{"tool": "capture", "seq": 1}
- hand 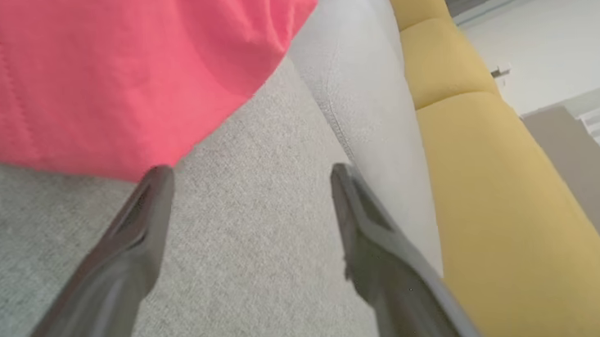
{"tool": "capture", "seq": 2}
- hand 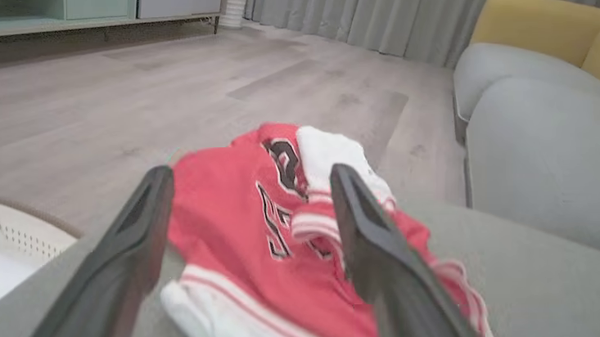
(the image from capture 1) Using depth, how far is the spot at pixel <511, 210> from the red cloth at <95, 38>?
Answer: The distance is about 1141 mm.
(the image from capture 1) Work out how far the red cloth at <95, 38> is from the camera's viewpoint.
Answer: That's 99 mm.
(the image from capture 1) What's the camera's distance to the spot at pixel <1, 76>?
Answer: I'd estimate 93 mm.
